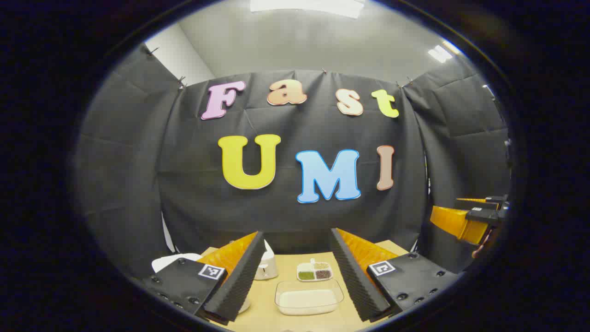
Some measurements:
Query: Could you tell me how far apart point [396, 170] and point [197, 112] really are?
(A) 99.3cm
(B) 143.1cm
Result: B
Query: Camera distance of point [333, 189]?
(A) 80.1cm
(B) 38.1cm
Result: A
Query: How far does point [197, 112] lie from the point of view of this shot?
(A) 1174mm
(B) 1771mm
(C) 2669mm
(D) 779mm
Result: D
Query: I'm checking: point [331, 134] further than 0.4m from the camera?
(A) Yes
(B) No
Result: A
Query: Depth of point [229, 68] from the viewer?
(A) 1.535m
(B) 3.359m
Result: A
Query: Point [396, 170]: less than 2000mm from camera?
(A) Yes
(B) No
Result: A
